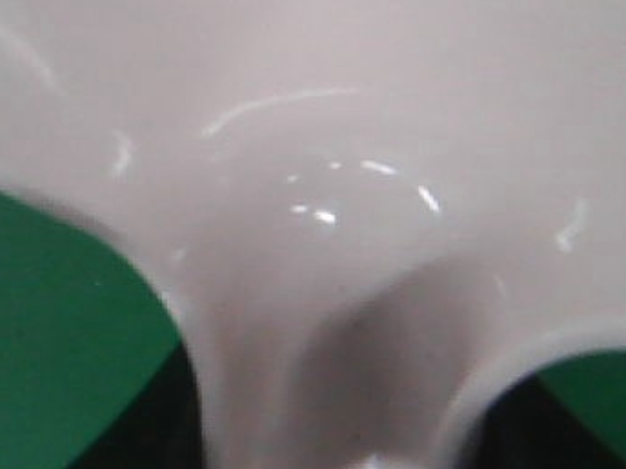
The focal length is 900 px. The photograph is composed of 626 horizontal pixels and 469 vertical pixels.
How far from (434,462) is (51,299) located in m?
0.155

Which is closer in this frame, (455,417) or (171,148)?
(455,417)

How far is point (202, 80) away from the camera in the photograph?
115 mm

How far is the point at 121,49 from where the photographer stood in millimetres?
114

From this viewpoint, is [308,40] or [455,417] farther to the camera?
[308,40]

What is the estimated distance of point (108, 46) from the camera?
113 mm

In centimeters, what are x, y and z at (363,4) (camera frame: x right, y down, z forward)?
(0.7, -3.3, 12.8)

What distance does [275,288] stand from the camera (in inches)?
4.17

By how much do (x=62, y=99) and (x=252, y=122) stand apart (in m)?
0.023

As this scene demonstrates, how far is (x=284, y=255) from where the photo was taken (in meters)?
0.107

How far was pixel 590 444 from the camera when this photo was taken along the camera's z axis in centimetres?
8.6

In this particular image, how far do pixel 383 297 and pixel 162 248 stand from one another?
27 millimetres

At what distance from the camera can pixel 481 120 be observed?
0.114 metres

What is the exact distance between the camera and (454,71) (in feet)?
0.387

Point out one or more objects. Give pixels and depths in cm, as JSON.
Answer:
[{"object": "dustpan", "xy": [379, 89], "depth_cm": 11.7}]

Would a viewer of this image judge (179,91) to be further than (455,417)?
Yes

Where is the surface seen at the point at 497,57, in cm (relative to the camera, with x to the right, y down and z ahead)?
(2.5, -2.4, 11.8)
